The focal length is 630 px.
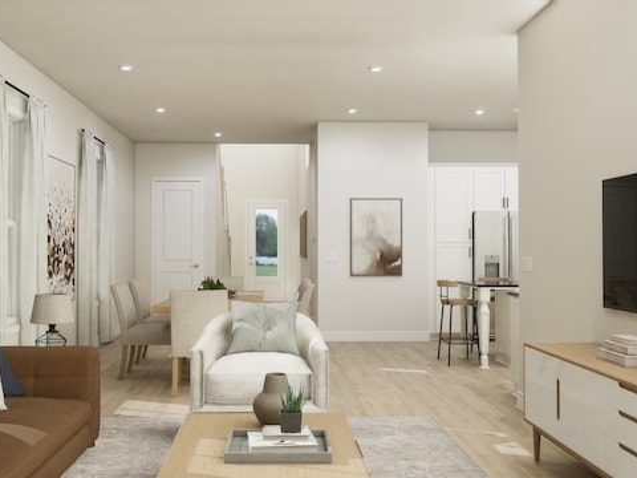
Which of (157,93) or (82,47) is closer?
(82,47)

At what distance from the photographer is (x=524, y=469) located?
3449 mm

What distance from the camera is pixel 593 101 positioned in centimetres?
374

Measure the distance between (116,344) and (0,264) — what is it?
348 centimetres

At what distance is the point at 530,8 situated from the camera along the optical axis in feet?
14.4

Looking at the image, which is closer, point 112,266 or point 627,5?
point 627,5

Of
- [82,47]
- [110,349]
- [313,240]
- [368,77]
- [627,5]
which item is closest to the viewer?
[627,5]

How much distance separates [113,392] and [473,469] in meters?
3.12

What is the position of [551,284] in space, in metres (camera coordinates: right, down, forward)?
(1.55, 0.30, 4.27)

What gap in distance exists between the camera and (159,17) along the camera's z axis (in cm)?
446

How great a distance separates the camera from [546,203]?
4.36 metres

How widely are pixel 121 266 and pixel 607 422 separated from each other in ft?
23.8

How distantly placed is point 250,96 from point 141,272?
402cm

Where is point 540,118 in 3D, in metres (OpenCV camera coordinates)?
(1.55, -0.84, 4.46)

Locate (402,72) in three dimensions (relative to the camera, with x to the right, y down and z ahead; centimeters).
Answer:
(78, -156, 592)

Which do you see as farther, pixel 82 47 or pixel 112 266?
pixel 112 266

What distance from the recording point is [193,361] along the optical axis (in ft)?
12.2

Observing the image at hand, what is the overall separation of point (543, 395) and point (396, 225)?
4.98m

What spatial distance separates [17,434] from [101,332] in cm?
507

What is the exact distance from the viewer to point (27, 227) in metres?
5.13

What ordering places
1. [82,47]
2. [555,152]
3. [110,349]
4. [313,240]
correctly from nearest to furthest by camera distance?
[555,152]
[82,47]
[110,349]
[313,240]

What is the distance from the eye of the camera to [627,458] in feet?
8.49

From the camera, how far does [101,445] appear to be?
3.73 metres
